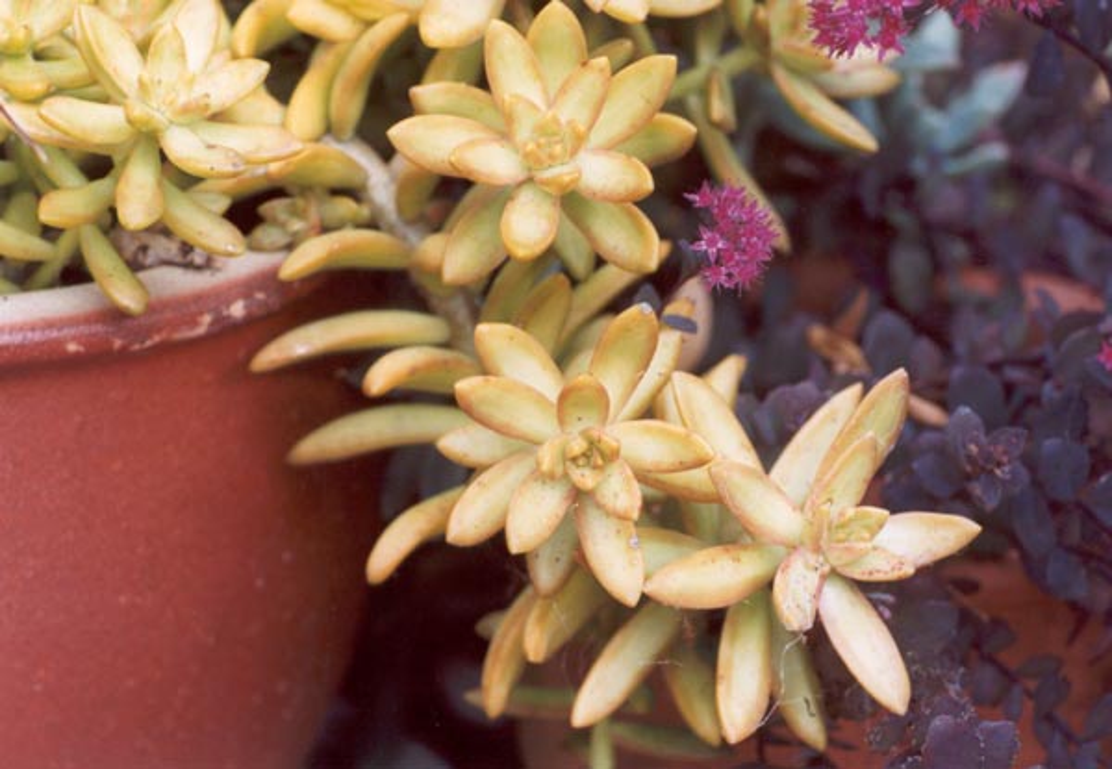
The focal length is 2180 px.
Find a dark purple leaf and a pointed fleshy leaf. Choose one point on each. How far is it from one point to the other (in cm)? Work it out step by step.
Dark purple leaf: pixel (1031, 523), depth ~ 46.3 cm
Pointed fleshy leaf: pixel (351, 336), depth ~ 44.5 cm
Offset across the image ~ 14.8 cm
Depth offset = 46.3 - 44.5 = 1.8 cm
Total distance = sqrt(offset across the image**2 + depth offset**2) = sqrt(14.8**2 + 1.8**2) = 14.9 cm
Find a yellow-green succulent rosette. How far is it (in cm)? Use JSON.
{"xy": [820, 538], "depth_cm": 40.8}
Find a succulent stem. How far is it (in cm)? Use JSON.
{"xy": [412, 236], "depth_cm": 46.4}
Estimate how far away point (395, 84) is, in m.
0.485
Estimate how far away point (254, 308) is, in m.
0.441
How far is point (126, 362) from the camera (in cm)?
42.8
